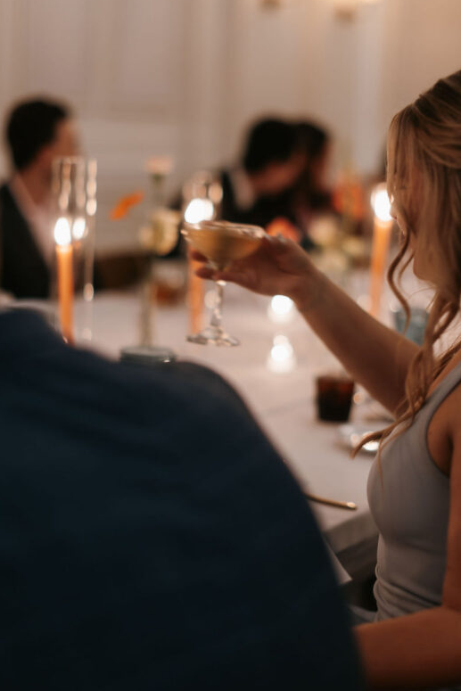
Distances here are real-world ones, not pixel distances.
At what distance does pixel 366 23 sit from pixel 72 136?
3.64m

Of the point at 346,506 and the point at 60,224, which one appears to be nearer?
the point at 346,506

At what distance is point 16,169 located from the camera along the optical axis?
3587 millimetres

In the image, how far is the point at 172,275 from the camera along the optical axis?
3424 mm

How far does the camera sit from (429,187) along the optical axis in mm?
1182

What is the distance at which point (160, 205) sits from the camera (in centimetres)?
249

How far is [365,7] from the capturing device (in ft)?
21.7

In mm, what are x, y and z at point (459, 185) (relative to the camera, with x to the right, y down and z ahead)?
(258, -180, 1159)

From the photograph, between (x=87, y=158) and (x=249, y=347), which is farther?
(x=87, y=158)

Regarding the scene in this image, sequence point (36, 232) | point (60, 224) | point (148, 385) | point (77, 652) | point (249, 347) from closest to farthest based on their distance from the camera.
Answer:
point (77, 652) → point (148, 385) → point (60, 224) → point (249, 347) → point (36, 232)

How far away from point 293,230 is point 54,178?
1.94 meters

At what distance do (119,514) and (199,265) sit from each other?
4.10 feet

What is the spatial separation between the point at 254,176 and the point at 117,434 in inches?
161

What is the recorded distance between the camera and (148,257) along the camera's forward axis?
2444 millimetres

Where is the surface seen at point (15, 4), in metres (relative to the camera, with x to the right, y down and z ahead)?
(-0.97, -1.54, 4.61)

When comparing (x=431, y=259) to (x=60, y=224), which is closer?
(x=431, y=259)

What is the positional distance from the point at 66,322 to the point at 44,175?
1568 mm

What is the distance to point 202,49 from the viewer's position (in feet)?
18.3

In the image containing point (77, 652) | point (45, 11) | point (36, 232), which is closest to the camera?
point (77, 652)

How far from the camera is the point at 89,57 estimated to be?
5.06 metres

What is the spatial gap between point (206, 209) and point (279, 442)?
65cm

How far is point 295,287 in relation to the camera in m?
1.58

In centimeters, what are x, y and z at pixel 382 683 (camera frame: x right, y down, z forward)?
(15, 34, 104)
